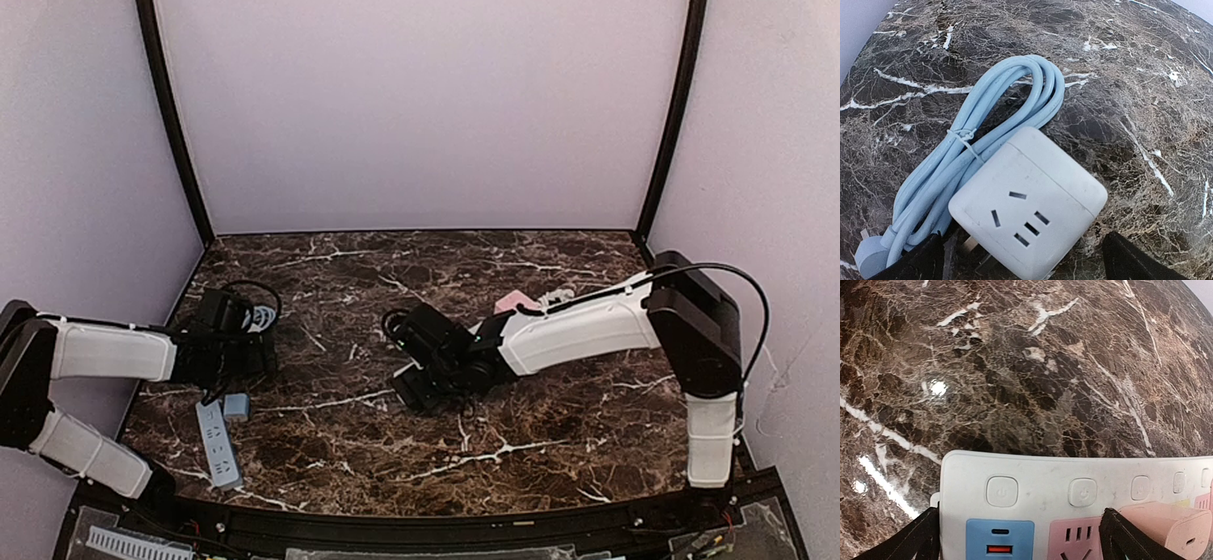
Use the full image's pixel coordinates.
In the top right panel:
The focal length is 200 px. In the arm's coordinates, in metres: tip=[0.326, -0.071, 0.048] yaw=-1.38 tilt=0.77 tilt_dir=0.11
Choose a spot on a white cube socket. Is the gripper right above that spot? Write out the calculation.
White cube socket: pixel (1032, 204)
Going straight down, the gripper lands at: (1026, 246)
Error right in the picture: about 0.001 m
Error up in the picture: about 0.022 m
Picture right, in the arm's axes = (cos(yaw), sin(yaw)) = (cos(-1.38), sin(-1.38)) = (0.190, -0.982)
Picture up, in the arm's axes = (-sin(yaw), cos(yaw)) = (0.982, 0.190)
Move = error right * picture right + error up * picture up = 0.001 * (0.190, -0.982) + 0.022 * (0.982, 0.190) = (0.022, 0.003) m
Goal = tip + move = (0.326, -0.071) + (0.022, 0.003) = (0.348, -0.068) m
Distance to move = sqrt(0.022^2 + 0.003^2) = 0.022 m
Lined up (within 0.02 m)? 0.022 >= 0.02, so no
